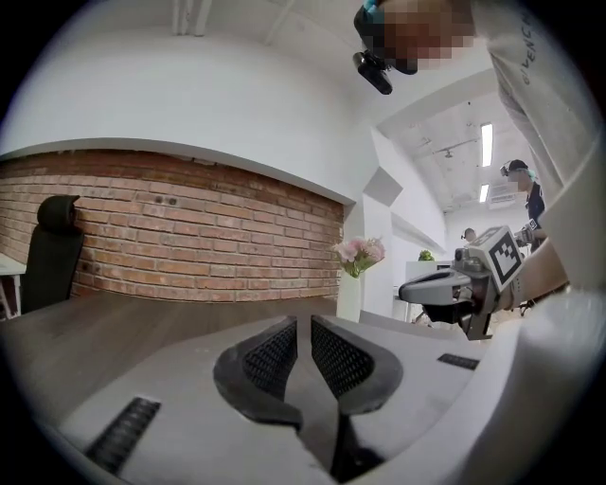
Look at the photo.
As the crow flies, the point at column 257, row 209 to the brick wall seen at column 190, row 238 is 36.4 centimetres.
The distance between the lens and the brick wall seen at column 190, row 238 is 56.0 centimetres.
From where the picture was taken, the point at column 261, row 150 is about 64.6 centimetres away.
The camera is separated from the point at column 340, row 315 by 40.2 centimetres.
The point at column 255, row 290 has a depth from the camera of 69.7 centimetres.
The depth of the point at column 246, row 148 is 60.4 centimetres.
